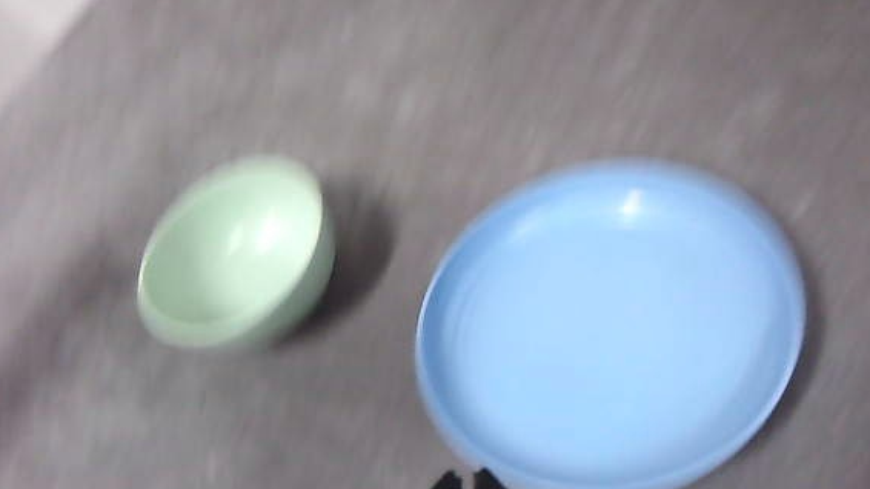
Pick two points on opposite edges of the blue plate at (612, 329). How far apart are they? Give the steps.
Actual size: about 19.9 cm
Edge pixels: (417, 332), (804, 332)
Size in pixels = 804 - 417 = 387 px
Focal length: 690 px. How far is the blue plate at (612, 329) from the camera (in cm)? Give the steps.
Depth = focal length * actual size / size in pixels = 690 * 19.9 / 387 = 35.5 cm
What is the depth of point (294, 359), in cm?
45.4
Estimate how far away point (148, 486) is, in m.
0.446
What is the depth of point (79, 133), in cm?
67.2
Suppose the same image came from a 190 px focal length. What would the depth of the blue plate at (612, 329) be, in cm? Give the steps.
Depth = focal length * actual size / size in pixels = 190 * 19.9 / 387 = 9.8 cm
